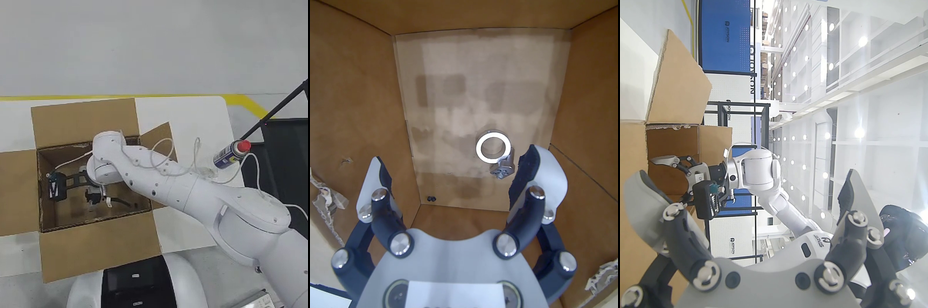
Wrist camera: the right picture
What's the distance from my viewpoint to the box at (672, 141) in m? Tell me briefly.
The depth is 0.48 meters.
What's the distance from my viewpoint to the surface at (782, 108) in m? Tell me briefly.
The depth is 6.81 meters.
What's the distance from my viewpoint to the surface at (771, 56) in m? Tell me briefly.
The depth is 6.81 meters.
